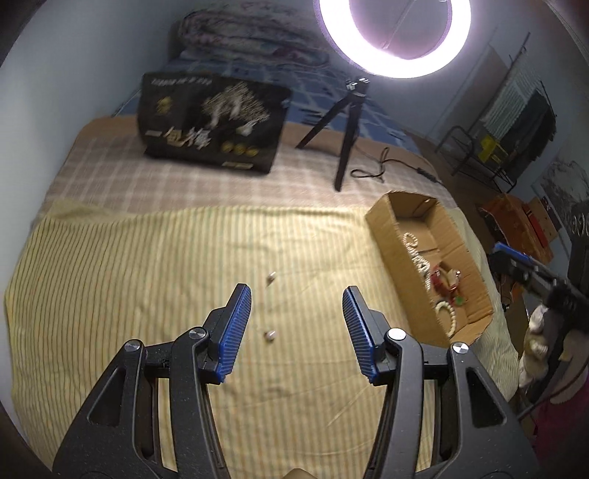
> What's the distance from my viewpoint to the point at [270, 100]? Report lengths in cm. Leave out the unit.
28.4
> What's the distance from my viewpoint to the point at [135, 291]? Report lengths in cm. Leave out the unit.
20.1
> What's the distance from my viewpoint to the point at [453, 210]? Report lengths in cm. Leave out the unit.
50.4
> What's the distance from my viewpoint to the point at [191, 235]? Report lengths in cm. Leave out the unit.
26.4
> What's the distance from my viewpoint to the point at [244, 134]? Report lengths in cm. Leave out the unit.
30.9
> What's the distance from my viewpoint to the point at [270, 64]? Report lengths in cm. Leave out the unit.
83.0
